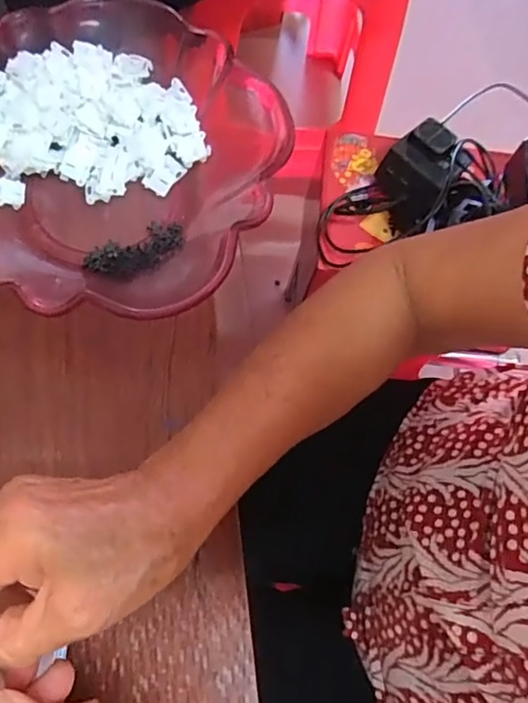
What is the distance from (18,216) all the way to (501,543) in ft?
1.211

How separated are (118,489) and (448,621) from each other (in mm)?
196

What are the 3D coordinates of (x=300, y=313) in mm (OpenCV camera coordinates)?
(18, -22, 325)

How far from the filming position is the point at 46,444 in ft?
1.119

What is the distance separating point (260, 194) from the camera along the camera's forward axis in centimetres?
36.1

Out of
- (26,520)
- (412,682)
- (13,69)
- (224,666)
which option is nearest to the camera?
(26,520)

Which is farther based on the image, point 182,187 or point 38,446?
point 182,187

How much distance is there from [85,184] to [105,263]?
2.73 inches

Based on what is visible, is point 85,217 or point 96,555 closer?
point 96,555

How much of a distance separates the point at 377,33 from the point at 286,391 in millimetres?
728

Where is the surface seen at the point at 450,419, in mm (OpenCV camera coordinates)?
(132, 50, 421)

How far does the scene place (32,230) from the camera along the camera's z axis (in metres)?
0.381

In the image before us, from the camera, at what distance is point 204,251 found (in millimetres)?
376

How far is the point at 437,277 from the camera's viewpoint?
31.3 centimetres

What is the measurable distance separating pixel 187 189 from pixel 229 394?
196 mm

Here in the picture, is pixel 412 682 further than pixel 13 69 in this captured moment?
No

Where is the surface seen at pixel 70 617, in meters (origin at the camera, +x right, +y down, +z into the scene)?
(-0.076, 0.102, 0.203)

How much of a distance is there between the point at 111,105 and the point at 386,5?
0.542m

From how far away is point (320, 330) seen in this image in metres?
0.310

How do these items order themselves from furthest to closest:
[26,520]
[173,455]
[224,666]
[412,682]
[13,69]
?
[13,69] > [412,682] > [224,666] > [173,455] > [26,520]

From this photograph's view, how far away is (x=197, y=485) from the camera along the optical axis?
24.1 cm

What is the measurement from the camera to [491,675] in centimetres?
29.8

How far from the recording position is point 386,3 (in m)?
0.772
